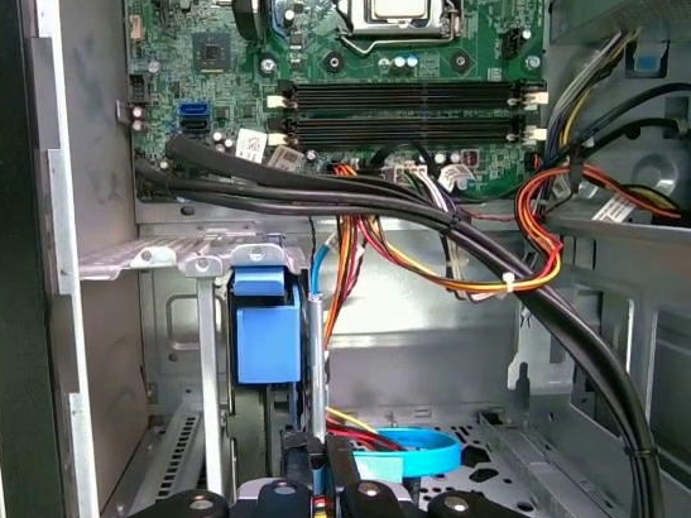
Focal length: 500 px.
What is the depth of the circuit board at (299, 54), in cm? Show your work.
True span ~ 24.5 cm
Edges: (128, 54), (541, 54)
Apparent span = 541 - 128 = 413 px
Distance = focal length * true span / apparent span = 500 * 24.5 / 413 = 29.7 cm
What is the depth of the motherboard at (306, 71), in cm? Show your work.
True span ~ 24.4 cm
Edges: (129, 71), (541, 71)
Apparent span = 541 - 129 = 412 px
Distance = focal length * true span / apparent span = 500 * 24.4 / 412 = 29.6 cm
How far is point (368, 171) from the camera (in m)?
0.292
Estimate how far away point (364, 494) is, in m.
0.108
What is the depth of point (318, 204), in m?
0.236
